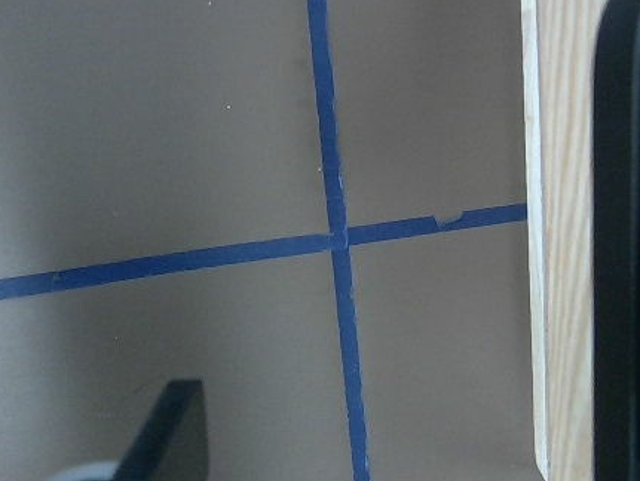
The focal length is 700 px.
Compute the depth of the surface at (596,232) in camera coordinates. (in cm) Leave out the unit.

12.5

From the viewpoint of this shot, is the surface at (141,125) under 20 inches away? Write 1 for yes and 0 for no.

1

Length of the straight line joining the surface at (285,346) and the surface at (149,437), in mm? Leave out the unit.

253

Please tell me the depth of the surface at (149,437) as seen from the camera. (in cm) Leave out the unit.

12.1

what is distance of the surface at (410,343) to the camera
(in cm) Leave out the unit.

38.6

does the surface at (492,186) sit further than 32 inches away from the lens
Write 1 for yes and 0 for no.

0

